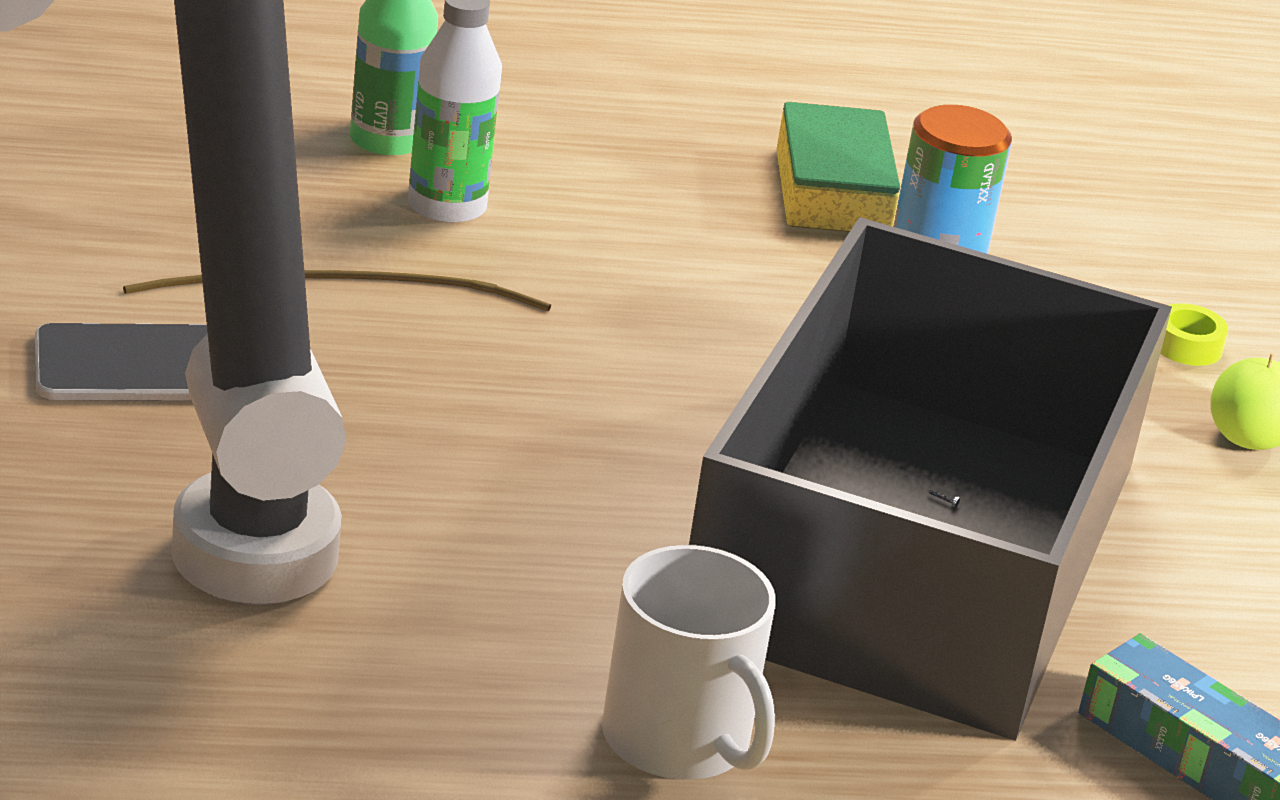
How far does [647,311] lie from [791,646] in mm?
372

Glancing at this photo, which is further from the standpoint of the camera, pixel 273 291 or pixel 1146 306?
pixel 1146 306

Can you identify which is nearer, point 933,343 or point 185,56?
point 185,56

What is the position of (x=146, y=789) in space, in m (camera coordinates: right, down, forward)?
(-0.251, 0.198, 1.541)

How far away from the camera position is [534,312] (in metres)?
1.97

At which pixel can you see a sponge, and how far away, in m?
[836, 166], 2.103 m

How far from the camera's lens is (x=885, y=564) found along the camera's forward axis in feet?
5.36

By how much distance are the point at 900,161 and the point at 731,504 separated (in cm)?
61.9

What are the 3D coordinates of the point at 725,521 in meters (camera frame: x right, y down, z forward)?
(0.047, 0.066, 1.656)

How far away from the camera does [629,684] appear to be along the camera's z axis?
1582mm

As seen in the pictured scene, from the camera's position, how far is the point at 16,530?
1709 mm

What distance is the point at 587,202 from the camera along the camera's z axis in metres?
2.10

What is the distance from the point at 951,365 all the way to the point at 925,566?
0.30m

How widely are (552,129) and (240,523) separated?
0.60 metres

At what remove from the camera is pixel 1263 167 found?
2269 millimetres

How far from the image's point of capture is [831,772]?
5.310 feet

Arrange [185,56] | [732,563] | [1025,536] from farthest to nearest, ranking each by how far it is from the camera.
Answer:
[1025,536]
[732,563]
[185,56]

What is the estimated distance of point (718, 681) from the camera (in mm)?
1565
